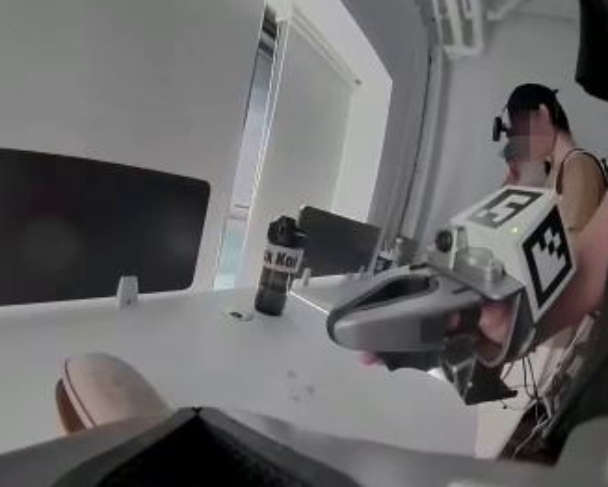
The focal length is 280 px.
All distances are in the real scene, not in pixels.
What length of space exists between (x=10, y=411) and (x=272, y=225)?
533mm

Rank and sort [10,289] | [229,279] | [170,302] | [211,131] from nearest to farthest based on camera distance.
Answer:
[10,289] → [170,302] → [211,131] → [229,279]

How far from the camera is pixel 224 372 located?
0.353 metres

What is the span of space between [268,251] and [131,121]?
43.0 centimetres

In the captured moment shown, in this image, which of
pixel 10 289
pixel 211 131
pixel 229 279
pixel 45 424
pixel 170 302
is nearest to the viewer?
pixel 45 424

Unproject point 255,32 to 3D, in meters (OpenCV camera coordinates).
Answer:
(-0.105, -0.666, 0.789)

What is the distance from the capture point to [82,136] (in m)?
0.443

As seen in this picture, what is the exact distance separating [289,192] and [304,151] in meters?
0.190

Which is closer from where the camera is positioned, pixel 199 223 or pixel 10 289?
pixel 10 289

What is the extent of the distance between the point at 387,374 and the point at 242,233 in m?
0.718

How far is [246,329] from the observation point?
51.0cm

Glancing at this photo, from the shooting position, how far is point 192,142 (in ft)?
2.267

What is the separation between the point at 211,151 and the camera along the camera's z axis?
2.475ft

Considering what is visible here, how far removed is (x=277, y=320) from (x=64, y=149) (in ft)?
1.925

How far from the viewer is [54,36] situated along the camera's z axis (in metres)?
0.340

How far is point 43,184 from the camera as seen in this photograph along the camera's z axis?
0.915 ft

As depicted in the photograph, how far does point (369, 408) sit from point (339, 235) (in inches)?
29.87

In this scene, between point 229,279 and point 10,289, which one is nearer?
point 10,289

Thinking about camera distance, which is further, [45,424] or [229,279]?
[229,279]

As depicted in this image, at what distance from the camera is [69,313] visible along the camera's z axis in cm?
33.6

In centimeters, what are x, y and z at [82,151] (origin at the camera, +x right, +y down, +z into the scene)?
(-43.5, -21.1, 44.9)

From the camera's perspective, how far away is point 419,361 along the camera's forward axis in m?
0.241

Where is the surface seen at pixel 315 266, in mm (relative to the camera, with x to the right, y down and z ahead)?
(41, 82, 1031)
